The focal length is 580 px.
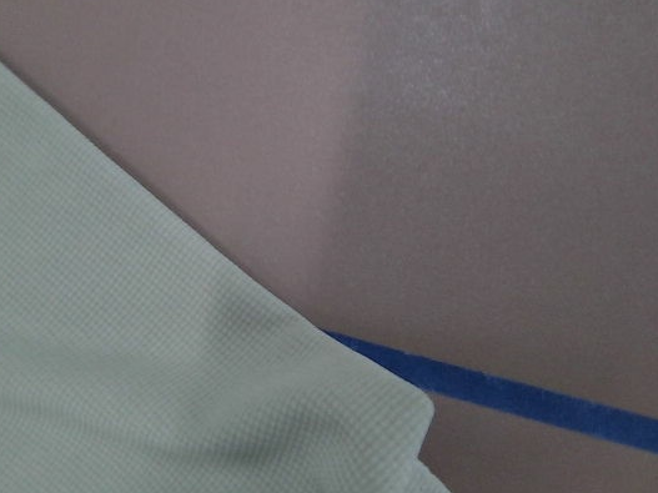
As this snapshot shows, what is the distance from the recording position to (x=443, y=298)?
0.596 ft

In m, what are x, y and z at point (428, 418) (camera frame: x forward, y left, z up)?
(0.156, -0.027, -0.047)

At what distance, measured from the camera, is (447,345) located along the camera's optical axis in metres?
0.181

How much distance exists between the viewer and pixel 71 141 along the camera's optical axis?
19.1 cm

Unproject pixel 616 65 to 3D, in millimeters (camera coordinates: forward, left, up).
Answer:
(182, -88, 56)

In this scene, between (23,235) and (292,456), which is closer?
(292,456)

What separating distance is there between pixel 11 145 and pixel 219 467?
0.127m

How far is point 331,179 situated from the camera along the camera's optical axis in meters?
0.186

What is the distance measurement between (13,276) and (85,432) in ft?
0.187

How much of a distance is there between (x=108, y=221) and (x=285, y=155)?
6.2 centimetres

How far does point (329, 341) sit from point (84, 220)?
0.295ft

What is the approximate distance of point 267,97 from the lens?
0.621 ft

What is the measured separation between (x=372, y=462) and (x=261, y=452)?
3.7 centimetres

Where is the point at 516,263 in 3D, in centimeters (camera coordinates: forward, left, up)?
(18.1, -5.8, -0.5)

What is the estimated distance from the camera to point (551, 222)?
18.1 cm

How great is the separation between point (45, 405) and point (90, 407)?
16mm

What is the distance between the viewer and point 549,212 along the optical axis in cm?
18.1

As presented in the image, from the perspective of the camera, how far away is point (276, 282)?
7.30 inches

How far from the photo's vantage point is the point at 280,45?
19.0cm

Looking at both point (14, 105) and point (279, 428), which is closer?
point (279, 428)
